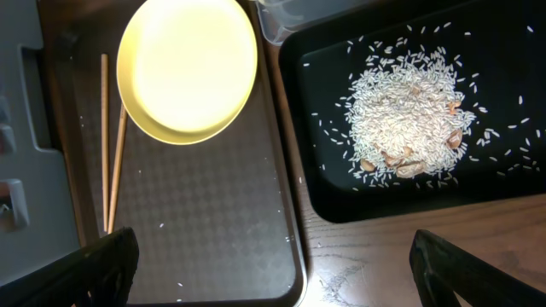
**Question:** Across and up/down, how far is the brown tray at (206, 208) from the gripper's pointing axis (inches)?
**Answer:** 3.2in to the left; 5.2in down.

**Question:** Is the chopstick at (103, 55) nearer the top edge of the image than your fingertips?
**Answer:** Yes.

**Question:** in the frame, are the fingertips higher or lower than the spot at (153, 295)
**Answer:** Higher.

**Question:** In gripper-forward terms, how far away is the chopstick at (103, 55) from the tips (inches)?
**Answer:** 12.5in.

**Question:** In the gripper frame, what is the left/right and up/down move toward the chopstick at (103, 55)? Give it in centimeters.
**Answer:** 22.7cm to the left; 3.6cm up.

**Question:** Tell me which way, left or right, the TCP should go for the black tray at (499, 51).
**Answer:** Right.

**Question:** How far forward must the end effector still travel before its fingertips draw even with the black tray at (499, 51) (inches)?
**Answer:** 7.7in.

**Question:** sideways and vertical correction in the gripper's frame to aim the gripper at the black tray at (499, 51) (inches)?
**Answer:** 8.1in to the right; 2.0in up.

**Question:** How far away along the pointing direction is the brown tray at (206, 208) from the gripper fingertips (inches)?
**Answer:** 8.1in.

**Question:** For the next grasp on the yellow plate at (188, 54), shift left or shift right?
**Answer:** Left.

